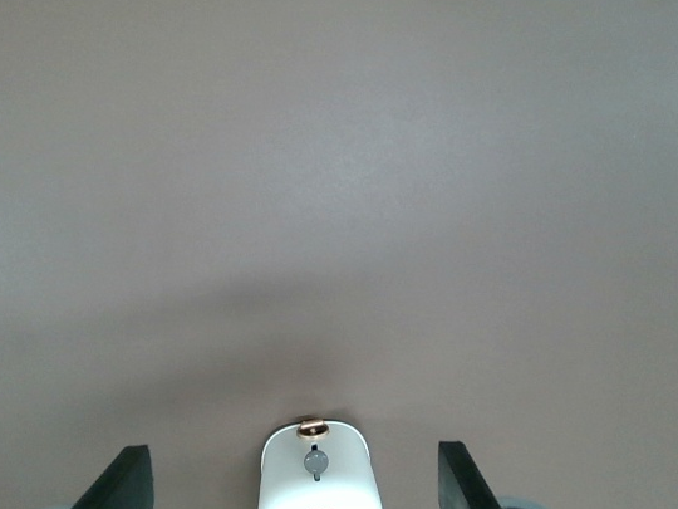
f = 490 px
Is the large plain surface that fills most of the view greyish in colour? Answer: Yes
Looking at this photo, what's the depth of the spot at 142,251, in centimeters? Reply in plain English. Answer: Along the camera's viewing axis, the spot at 142,251 is 58.6 cm out.
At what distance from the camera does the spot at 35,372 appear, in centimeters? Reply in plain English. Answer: The distance between the lens and the spot at 35,372 is 59.1 cm.
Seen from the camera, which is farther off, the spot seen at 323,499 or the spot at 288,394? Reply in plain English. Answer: Of the spot seen at 323,499 and the spot at 288,394, the one farther from the camera is the spot at 288,394.
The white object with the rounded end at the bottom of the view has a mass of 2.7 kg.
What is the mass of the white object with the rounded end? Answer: Its mass is 2.7 kg.
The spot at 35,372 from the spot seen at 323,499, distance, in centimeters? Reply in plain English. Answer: The spot at 35,372 and the spot seen at 323,499 are 39.7 cm apart.
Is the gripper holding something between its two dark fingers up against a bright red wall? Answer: No
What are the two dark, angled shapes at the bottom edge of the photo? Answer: Gripper fingers
